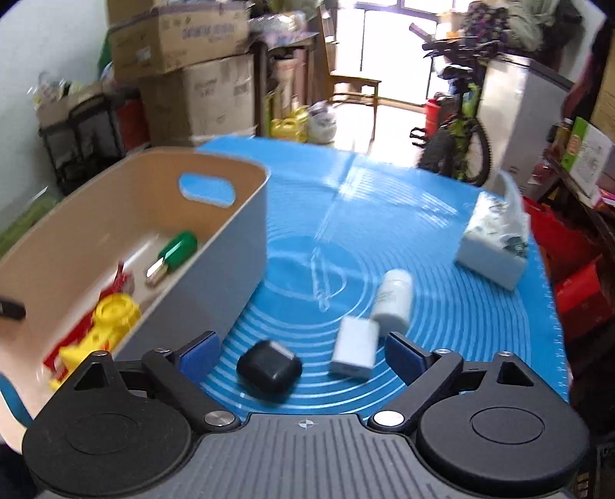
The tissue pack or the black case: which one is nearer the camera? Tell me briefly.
the black case
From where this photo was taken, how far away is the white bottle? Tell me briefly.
25.5 cm, roughly.
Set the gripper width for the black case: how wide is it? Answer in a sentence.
It's about 4.9 cm across.
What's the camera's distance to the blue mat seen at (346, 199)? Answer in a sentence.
It's about 43.4 cm away.
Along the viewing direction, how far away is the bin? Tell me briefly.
Maybe 23.0 cm.
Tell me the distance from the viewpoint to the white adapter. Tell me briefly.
Estimated at 23.8 cm.
